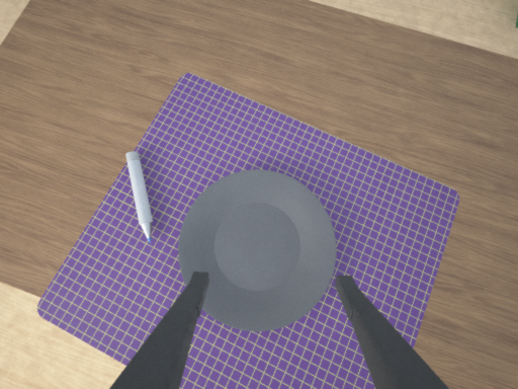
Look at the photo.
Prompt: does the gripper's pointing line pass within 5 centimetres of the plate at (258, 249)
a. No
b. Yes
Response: a.

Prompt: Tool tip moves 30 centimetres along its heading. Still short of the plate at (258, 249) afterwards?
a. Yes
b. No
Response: b.

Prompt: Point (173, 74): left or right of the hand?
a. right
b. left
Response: b.

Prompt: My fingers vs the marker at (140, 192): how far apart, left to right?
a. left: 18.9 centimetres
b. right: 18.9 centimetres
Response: a.

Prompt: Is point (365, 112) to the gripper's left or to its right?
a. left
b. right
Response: b.

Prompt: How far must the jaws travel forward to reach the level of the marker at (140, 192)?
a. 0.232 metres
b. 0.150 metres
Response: a.

